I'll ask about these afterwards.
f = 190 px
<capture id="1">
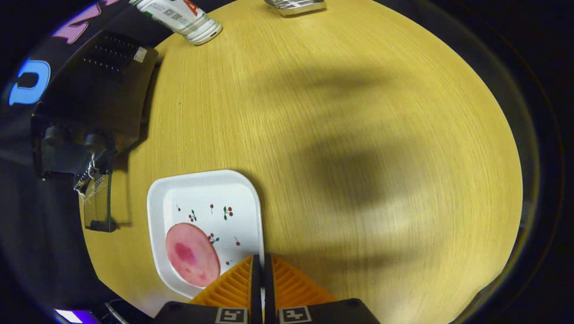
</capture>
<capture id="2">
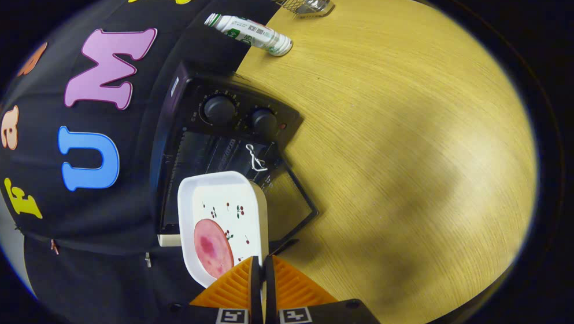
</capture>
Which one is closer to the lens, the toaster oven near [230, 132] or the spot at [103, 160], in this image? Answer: The toaster oven near [230, 132]
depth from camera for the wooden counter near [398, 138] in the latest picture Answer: 20.1 cm
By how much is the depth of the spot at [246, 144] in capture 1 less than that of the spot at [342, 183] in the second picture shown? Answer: 7.5 cm
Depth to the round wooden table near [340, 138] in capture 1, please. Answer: 14.9 cm
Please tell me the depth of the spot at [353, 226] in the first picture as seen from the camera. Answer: 13.5 cm
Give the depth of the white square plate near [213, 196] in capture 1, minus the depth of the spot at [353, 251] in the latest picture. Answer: -4.6 cm
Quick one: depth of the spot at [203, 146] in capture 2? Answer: 24.0 cm
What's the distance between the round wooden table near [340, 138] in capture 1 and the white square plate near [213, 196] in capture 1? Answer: 13.2 cm
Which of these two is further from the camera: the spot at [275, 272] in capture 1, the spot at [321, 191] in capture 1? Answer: The spot at [321, 191] in capture 1
